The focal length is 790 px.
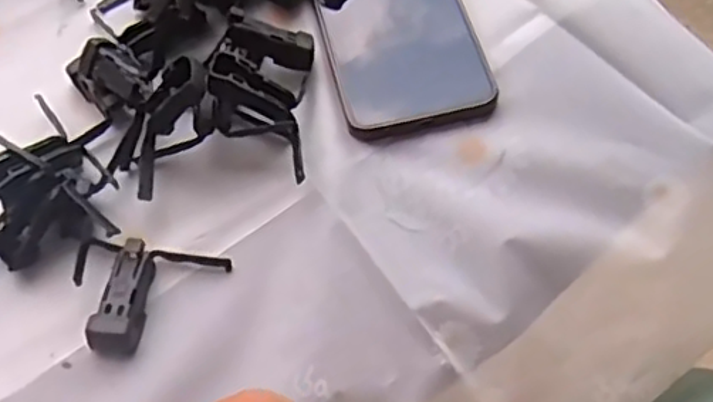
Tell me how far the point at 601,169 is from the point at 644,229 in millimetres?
33

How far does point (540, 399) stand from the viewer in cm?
34.4

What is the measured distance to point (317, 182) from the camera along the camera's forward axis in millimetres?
377

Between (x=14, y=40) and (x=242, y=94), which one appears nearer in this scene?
(x=242, y=94)

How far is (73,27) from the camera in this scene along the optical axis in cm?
44.0

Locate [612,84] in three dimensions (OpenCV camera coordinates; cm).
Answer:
(12.8, -5.8, 39.8)

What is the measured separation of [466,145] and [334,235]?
8.2 centimetres

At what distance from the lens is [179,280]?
0.36m

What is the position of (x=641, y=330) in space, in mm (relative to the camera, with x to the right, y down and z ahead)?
(124, 56, 355)

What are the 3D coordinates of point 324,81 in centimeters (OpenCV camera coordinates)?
(-1.7, -6.2, 40.7)

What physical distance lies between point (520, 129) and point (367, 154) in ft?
0.25

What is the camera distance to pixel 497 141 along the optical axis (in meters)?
0.39

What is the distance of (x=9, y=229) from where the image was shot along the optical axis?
1.182 feet

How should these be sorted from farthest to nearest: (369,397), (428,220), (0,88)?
(0,88)
(428,220)
(369,397)

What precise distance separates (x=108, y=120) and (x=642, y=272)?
0.27m

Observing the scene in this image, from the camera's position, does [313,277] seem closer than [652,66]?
Yes

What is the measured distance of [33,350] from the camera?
347mm

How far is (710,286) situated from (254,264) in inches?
8.08

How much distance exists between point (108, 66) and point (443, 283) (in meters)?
0.19

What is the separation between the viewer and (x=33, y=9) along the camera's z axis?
17.44 inches

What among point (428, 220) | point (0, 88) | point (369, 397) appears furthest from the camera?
point (0, 88)

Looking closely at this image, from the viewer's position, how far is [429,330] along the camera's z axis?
34.3 centimetres

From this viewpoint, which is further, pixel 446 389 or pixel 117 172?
pixel 117 172
